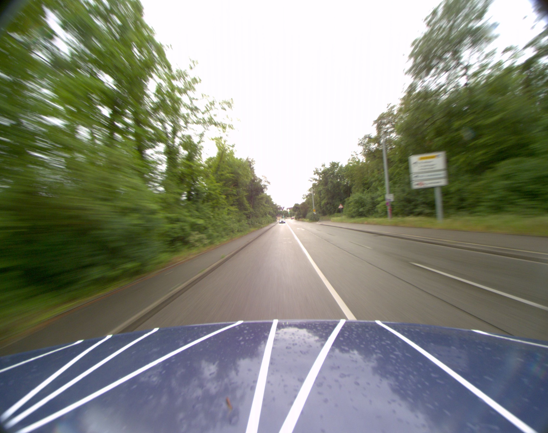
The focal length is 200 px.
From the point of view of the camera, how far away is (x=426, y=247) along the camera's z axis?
8.85m

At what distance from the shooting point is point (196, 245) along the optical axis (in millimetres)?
10298

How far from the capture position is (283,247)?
11.0 m

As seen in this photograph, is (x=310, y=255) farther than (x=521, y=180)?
No

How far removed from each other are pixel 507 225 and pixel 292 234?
539 inches

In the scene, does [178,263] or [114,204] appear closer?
[114,204]

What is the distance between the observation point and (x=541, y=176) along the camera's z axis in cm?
882

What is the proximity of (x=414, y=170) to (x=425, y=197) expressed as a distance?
5.05m

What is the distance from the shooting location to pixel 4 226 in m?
3.32

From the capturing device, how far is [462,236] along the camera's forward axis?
970cm

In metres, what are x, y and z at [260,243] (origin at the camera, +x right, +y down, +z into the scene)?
(-0.88, 1.84, 13.31)

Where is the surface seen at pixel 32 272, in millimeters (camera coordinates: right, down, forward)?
(-4373, 1019, 3633)

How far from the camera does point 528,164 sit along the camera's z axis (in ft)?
30.7

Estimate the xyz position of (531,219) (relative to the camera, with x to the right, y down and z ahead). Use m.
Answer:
(11.96, 0.16, 9.11)

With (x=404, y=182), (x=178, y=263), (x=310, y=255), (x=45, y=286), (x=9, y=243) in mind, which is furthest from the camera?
(x=404, y=182)

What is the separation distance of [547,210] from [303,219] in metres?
64.5

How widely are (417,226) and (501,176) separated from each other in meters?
5.25

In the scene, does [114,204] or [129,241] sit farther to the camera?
[114,204]

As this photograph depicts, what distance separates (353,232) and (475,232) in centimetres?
808

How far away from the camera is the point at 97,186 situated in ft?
14.4

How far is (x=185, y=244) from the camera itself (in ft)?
31.6

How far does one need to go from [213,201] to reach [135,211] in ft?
35.6

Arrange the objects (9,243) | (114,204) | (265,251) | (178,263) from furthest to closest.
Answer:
(265,251) > (178,263) > (114,204) > (9,243)
